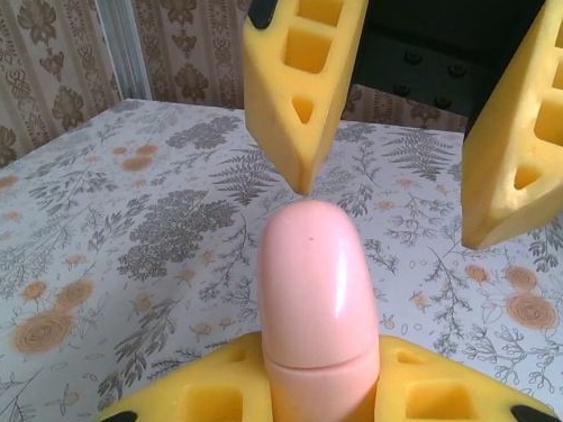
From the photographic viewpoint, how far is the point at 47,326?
1.231 feet

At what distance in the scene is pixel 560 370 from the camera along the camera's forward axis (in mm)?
303

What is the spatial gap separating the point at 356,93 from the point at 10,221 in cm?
51.7

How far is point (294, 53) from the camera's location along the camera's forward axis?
0.347 feet

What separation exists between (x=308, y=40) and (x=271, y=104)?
1.9cm

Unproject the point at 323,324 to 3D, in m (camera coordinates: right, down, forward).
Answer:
(0.006, 0.017, 0.067)

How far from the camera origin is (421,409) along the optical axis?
0.071 m

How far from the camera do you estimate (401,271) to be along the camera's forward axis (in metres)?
0.401

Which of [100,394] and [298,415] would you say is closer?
[298,415]

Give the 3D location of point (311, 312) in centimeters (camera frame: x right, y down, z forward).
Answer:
(0.5, 1.5, 6.7)

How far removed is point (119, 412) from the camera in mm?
64

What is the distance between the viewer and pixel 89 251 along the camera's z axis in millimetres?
453

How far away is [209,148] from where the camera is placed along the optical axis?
63.1 cm

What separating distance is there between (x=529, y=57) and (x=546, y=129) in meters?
0.017

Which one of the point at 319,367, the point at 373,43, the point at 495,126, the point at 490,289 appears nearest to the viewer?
the point at 319,367

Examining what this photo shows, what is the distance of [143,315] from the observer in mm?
377

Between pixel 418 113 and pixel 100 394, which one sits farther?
pixel 418 113

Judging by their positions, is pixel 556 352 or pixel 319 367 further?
pixel 556 352

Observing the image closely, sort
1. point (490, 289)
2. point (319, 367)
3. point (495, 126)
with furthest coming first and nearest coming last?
1. point (490, 289)
2. point (495, 126)
3. point (319, 367)

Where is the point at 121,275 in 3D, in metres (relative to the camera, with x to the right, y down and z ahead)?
(-0.148, 0.060, 0.421)

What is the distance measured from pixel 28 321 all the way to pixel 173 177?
0.794 ft

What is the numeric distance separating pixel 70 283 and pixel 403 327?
0.301 m

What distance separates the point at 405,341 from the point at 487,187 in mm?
39
